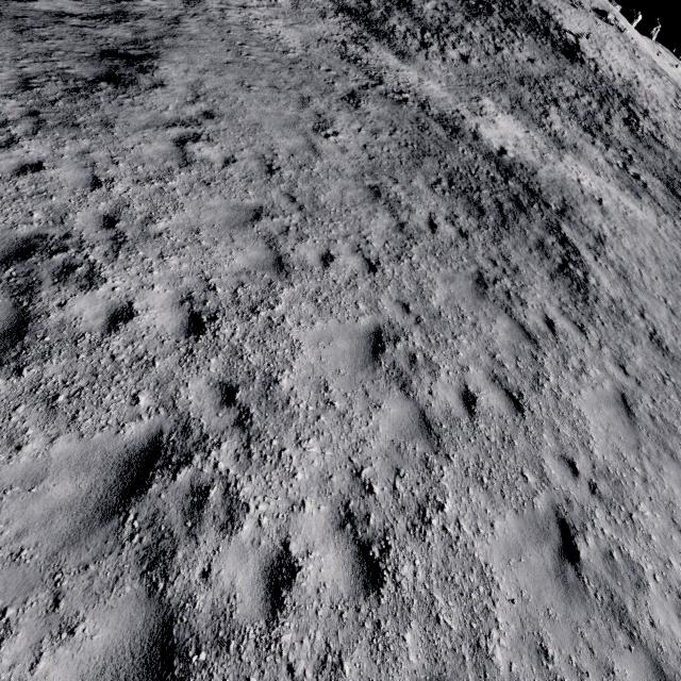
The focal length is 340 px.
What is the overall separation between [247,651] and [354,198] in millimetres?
9452

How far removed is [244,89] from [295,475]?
12935mm

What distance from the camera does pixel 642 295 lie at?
11.5 m

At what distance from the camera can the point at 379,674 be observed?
3377 mm

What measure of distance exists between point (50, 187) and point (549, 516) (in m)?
10.1

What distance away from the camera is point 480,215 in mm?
11367

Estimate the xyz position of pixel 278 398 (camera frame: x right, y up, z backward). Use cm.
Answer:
(-91, -85, -496)

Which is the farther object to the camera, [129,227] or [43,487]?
[129,227]

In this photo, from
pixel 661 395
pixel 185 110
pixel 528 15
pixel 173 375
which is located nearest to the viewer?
pixel 173 375

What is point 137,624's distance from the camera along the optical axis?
121 inches

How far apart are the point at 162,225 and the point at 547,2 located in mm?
54186

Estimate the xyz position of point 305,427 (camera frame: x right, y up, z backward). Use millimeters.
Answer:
(-489, -1226, -4812)

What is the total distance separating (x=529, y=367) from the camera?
23.6ft

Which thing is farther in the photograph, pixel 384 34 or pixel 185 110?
pixel 384 34

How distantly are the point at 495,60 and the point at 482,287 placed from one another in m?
26.5

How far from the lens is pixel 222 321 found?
5.54 m

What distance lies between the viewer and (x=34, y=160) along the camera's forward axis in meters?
6.59

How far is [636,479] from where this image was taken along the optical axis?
6.16 meters

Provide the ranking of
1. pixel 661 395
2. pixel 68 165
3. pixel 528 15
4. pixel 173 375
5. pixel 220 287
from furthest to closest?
1. pixel 528 15
2. pixel 661 395
3. pixel 68 165
4. pixel 220 287
5. pixel 173 375

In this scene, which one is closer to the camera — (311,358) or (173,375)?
(173,375)

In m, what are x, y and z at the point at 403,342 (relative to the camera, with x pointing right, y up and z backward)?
(1.22, -0.03, -6.56)

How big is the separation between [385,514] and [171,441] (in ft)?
9.30

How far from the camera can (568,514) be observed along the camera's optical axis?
524cm
